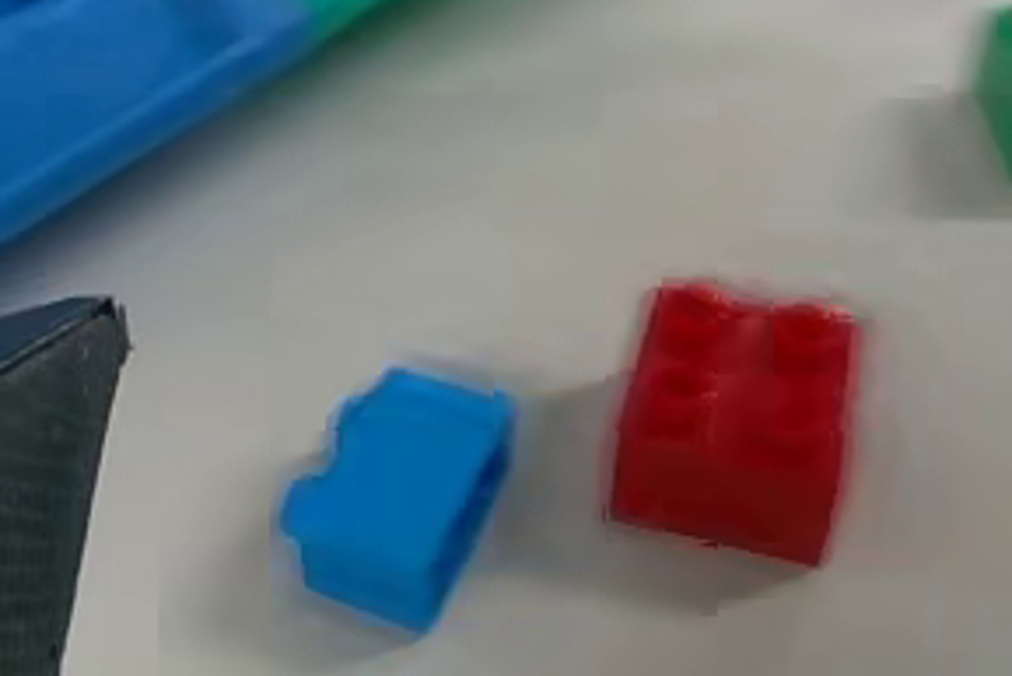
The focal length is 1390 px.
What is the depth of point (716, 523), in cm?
19.4
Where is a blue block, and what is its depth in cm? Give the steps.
Location: (407, 492)
Edge pixels: (337, 604), (450, 378)
Span in pixels = √((450 - 337)² + (604 - 378)²) = 253 px
Actual span ≈ 3.5 cm
Distance = focal length × actual span / span in pixels = 1390 × 3.5 / 253 = 19.2 cm
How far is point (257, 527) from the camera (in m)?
0.20
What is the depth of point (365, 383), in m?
0.22
